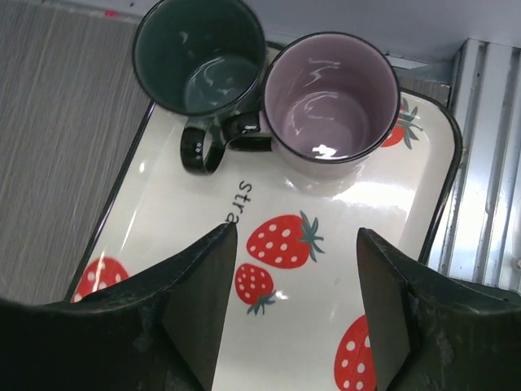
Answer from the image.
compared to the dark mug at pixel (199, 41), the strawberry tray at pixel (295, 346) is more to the right in this shot.
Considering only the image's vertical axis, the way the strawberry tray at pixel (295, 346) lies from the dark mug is down.
